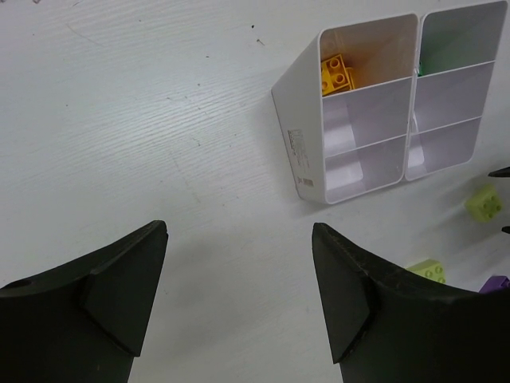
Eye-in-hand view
In image terms, the vertical direction the yellow lego at pixel x=429, y=269 must move to reach the green lego at pixel x=484, y=205 is up.
Direction to move the gripper sideways, toward the yellow lego at pixel x=429, y=269: right.
In image coordinates, the green lego at pixel x=484, y=205 lies on the following side of the gripper: right.
